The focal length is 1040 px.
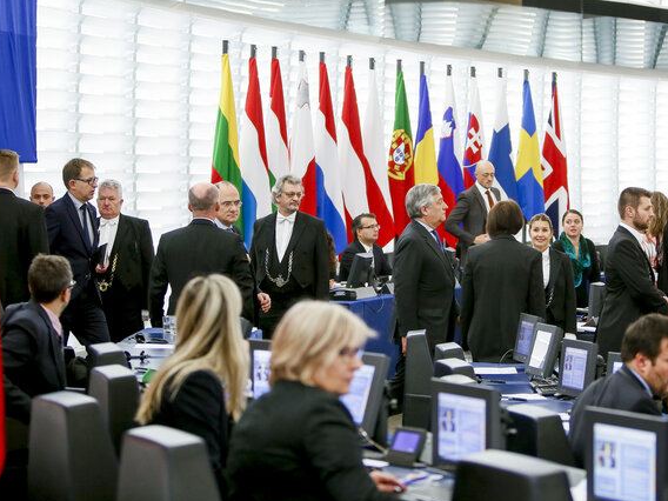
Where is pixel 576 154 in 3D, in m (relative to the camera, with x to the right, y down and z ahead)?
(3.78, -1.49, 16.08)

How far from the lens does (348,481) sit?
8.76 ft

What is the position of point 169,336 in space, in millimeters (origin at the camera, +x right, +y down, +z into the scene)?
(-1030, 543, 6610)

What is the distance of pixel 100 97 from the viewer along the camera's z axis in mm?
9954

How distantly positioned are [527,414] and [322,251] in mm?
3715

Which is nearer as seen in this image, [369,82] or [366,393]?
[366,393]

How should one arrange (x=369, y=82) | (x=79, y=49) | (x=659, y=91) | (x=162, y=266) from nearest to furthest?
(x=162, y=266) < (x=79, y=49) < (x=369, y=82) < (x=659, y=91)

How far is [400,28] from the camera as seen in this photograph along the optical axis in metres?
13.4

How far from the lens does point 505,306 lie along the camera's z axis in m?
6.51

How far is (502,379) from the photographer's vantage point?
605 cm

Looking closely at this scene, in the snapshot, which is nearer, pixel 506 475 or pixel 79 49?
pixel 506 475

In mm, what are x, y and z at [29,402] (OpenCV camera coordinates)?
(-1318, 661, 4590)

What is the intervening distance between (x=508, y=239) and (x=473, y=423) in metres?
3.01

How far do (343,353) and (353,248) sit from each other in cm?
742

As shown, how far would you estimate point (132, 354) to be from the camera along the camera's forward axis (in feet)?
20.4

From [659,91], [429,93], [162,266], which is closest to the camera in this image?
[162,266]

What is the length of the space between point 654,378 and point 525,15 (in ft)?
39.0

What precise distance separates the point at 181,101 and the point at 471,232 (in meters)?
3.31

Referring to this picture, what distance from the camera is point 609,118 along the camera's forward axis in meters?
16.7

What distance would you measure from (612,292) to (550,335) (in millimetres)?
879

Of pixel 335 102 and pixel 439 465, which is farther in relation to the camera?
pixel 335 102

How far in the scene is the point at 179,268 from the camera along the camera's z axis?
6.67 metres

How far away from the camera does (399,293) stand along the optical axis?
675 cm
